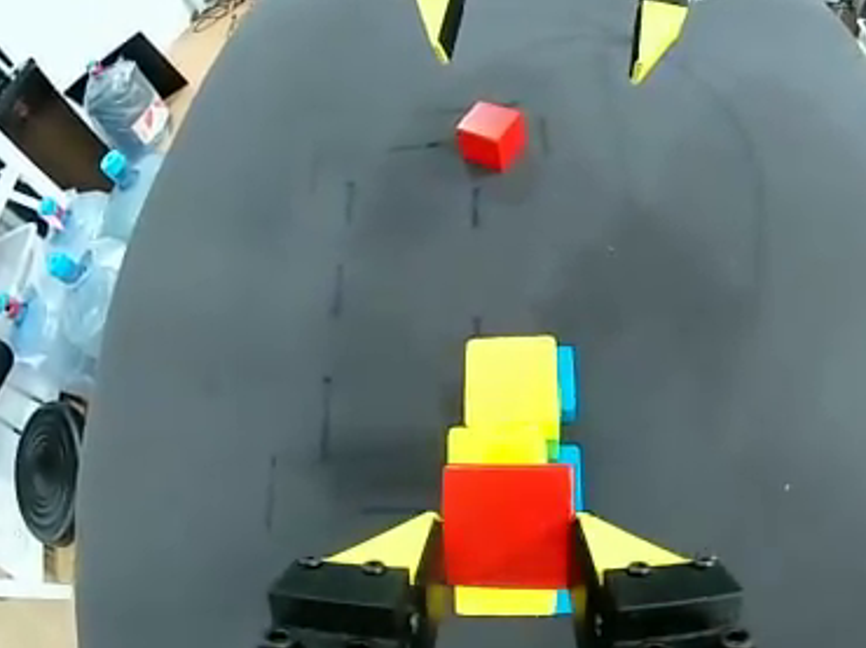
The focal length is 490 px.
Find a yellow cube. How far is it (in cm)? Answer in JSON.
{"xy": [511, 387], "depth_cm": 15.9}
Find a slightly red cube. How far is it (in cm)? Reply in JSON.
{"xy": [490, 134], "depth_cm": 28.0}
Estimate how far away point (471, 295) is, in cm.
27.3
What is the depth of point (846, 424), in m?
0.22
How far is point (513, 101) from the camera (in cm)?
33.0
